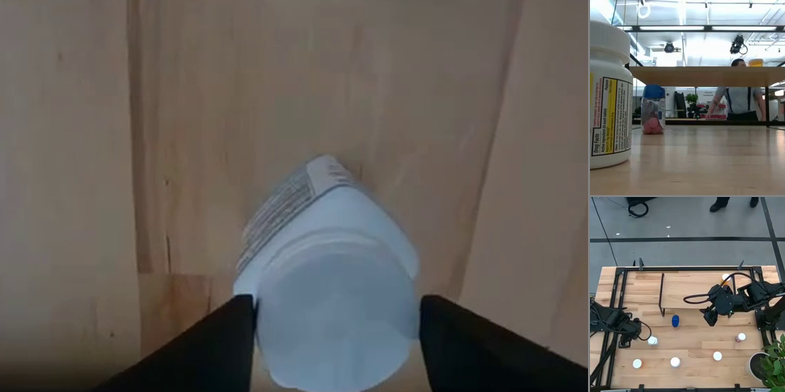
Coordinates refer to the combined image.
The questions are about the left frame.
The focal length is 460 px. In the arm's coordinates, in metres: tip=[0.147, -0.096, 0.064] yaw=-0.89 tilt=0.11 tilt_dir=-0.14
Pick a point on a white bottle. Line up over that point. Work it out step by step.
White bottle: at (330, 295)
Going straight down, the gripper lands at: (342, 319)
Gap right in the image ≈ -0.004 m
Gap up in the image ≈ 0.009 m
Image right, in the arm's axes = (cos(yaw), sin(yaw)) = (cos(-0.89), sin(-0.89)) = (0.629, -0.777)
Image up, in the arm's axes = (-sin(yaw), cos(yaw)) = (0.777, 0.629)
Move = gap right × image right + gap up × image up = -0.004 × (0.629, -0.777) + 0.009 × (0.777, 0.629) = (0.004, 0.009) m
New position = tip + move = (0.147, -0.096) + (0.004, 0.009) = (0.151, -0.087) m
Distance to move = √(0.004² + 0.009²) = 0.010 m
Already lined up (within 0.02 m)? 0.010 < 0.02, so yes
